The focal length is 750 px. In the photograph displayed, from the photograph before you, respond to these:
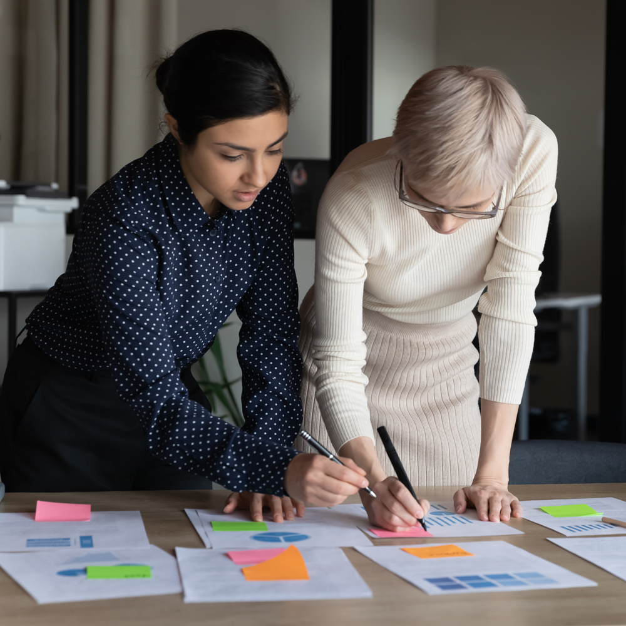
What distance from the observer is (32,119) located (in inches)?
127

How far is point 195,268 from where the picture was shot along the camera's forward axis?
1271 millimetres

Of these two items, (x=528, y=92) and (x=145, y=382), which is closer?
(x=145, y=382)

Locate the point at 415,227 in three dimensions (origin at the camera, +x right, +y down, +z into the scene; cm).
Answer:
(19, -16, 140)

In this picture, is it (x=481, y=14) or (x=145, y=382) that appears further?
(x=481, y=14)

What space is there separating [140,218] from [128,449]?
1.58 ft

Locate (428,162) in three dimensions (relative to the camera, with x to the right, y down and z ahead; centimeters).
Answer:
(17, -23, 114)

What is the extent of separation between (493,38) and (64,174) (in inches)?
73.6

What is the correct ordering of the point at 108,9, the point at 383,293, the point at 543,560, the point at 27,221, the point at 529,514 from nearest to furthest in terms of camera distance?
the point at 543,560 < the point at 529,514 < the point at 383,293 < the point at 27,221 < the point at 108,9

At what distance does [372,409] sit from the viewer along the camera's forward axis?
62.9 inches

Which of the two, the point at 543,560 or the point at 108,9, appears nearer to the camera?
the point at 543,560

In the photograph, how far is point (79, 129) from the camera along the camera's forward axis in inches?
128

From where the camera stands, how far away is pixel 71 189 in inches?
128

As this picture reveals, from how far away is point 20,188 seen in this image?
263cm

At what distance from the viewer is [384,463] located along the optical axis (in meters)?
1.59

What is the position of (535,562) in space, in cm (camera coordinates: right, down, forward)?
(30, 33, 101)

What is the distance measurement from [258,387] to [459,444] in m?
0.51

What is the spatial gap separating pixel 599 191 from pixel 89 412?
6.42ft

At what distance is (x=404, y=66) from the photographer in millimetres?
3109

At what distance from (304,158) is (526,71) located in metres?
0.98

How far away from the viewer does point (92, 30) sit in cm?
312

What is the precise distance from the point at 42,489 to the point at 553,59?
7.72 ft

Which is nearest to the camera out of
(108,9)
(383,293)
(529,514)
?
(529,514)
